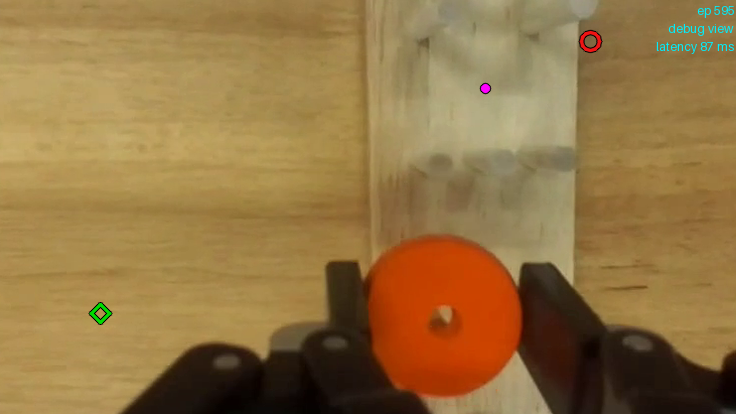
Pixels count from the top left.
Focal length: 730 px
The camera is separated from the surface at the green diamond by 201 millimeters.
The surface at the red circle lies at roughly 204 millimeters from the camera.
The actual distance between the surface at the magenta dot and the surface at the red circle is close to 32 millimeters.
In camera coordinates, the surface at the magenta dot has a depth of 198 millimeters.
